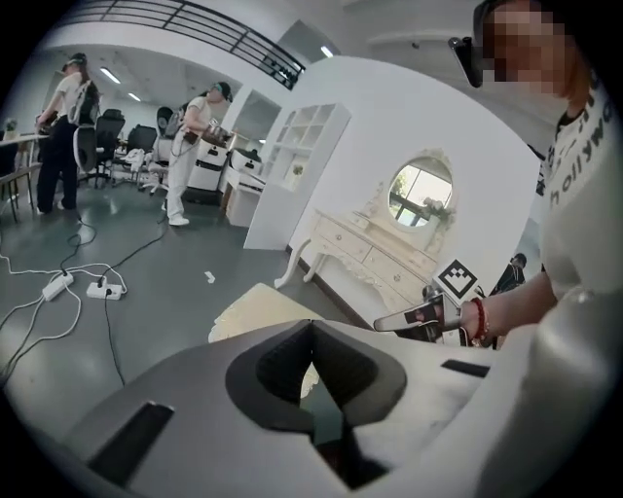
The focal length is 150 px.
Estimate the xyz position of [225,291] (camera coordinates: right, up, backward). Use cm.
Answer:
(-59.9, -30.3, -95.3)

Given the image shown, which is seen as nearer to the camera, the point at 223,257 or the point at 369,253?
the point at 369,253

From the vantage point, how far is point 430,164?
85.7cm

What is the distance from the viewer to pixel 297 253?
112.1 cm

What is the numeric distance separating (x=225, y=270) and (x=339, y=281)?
104.2cm

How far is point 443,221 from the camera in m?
0.777

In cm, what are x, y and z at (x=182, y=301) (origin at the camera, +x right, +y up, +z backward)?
(-76.8, -31.6, -70.5)

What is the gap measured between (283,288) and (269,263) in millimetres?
372

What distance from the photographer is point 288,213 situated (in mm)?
1667

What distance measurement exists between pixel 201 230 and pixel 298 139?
163.2 cm

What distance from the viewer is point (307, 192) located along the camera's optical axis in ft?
5.411

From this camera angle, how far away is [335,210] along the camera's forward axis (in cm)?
146.0

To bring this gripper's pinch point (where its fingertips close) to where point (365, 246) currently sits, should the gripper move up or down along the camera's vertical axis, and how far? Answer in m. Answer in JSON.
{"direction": "up", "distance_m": 0.068}

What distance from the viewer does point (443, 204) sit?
2.377 ft

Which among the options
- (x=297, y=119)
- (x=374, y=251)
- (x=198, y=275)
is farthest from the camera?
(x=297, y=119)

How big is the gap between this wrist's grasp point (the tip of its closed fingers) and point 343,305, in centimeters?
138.5

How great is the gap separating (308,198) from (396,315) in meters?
1.678

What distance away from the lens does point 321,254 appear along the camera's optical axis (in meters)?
1.394

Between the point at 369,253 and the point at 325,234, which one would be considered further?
the point at 325,234

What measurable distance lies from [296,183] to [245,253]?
0.948 meters

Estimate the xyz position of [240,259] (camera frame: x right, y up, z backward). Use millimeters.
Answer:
(-668, -98, -1367)

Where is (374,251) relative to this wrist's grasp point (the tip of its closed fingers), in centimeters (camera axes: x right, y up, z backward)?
(35.2, 4.1, -66.5)

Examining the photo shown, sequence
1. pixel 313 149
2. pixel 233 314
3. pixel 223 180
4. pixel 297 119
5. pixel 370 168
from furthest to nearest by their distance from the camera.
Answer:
pixel 223 180 > pixel 297 119 > pixel 313 149 > pixel 370 168 > pixel 233 314

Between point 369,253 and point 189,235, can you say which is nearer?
point 369,253

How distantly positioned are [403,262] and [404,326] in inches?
22.34

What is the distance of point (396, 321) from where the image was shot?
0.657 feet

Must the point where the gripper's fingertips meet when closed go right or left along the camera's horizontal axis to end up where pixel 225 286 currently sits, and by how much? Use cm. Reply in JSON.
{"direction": "left", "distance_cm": 62.7}
